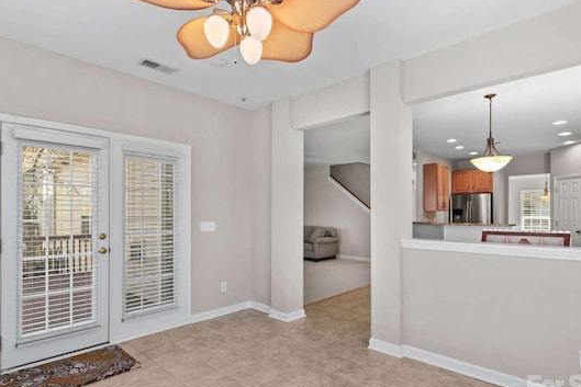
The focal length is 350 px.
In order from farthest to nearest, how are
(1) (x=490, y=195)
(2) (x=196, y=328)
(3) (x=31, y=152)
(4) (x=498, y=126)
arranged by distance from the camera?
(1) (x=490, y=195) → (4) (x=498, y=126) → (2) (x=196, y=328) → (3) (x=31, y=152)

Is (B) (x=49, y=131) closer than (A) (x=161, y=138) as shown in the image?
Yes

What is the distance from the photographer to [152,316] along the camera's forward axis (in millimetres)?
3609

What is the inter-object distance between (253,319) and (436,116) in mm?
3680

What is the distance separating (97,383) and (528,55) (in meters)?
4.00

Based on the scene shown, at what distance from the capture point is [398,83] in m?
3.16

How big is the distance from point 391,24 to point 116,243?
311cm

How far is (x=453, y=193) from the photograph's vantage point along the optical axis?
8.63 metres

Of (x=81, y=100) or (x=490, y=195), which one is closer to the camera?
(x=81, y=100)

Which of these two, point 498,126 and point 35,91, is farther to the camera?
point 498,126

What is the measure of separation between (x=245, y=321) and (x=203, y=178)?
5.82ft

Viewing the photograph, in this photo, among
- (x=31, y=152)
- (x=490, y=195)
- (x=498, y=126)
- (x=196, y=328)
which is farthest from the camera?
(x=490, y=195)

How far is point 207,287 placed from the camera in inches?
162

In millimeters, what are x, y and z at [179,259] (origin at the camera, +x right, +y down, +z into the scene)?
(-1258, 751, 3899)

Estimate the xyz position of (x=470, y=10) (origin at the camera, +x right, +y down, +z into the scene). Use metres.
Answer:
(1.24, -1.26, 2.44)

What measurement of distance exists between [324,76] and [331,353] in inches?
106

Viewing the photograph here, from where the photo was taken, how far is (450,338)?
2.83 m

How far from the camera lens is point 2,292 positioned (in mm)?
2707

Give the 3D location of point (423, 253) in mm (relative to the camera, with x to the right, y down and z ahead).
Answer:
(1166, 533, 3027)

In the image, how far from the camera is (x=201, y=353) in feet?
10.2

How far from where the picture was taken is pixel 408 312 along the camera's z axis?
3.09 metres

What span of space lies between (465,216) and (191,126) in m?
7.02

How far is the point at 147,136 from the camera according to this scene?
3.66 m
